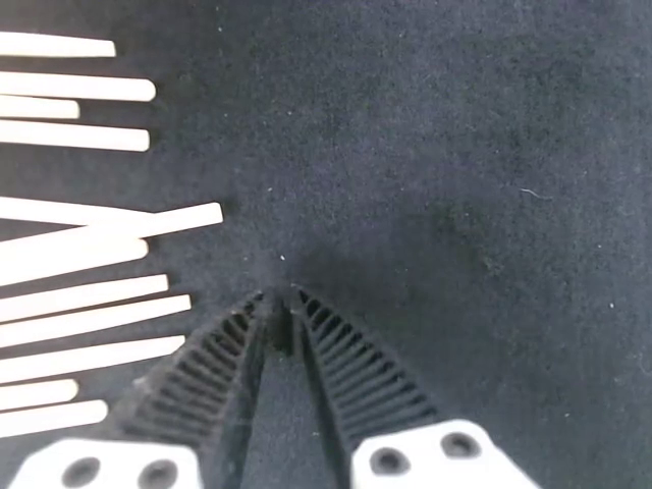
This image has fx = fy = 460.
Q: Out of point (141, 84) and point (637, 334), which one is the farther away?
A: Point (637, 334)
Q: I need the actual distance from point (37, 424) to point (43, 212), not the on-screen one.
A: 5.8 centimetres
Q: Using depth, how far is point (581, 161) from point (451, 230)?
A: 5.0 centimetres
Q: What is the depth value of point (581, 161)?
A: 15.2 centimetres
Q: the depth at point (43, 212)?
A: 12.9 centimetres
